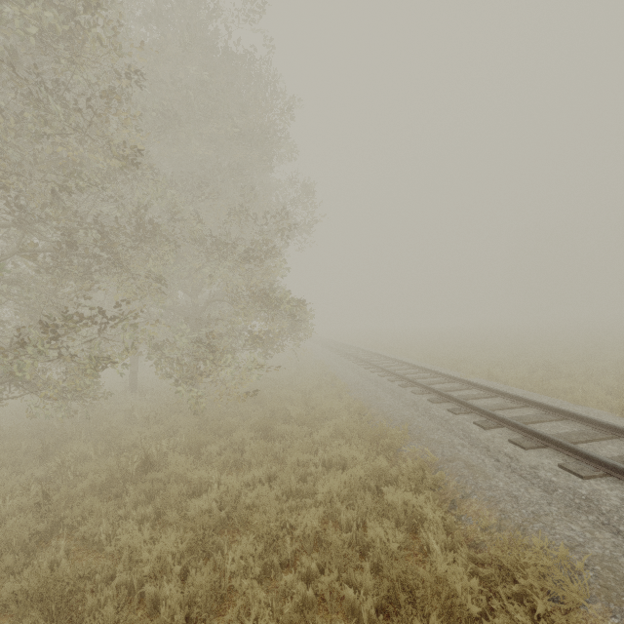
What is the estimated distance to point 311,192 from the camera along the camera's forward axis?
1598 centimetres

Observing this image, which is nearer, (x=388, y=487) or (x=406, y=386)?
(x=388, y=487)

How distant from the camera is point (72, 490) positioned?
17.8 feet

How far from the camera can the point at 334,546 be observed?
416 centimetres

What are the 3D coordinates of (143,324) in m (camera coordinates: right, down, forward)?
(-8.00, 0.58, 14.84)

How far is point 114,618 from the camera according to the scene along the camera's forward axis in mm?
3445

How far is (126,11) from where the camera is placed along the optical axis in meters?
11.7

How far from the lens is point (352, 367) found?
16.6 m

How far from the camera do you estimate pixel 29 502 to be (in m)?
5.42

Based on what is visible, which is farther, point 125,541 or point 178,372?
point 178,372

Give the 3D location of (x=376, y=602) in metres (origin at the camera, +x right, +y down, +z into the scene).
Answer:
(0.70, 3.14, 3.38)

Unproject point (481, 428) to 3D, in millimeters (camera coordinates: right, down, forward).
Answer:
(3747, 2581, 6910)

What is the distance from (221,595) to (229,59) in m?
14.6

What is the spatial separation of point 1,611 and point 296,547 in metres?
3.66

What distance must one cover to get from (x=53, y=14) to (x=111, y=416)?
35.3 ft

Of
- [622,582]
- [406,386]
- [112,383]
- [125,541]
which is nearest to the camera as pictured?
[622,582]

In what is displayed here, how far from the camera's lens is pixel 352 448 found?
22.6 ft

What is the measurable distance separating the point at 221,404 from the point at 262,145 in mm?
9848

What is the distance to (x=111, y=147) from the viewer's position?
18.0 ft

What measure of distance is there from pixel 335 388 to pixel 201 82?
11.9 metres

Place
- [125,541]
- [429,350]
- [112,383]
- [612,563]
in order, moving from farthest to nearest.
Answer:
[429,350] > [112,383] > [125,541] > [612,563]

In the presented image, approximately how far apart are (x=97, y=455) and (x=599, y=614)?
8.96 m

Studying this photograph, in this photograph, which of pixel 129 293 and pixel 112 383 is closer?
pixel 129 293
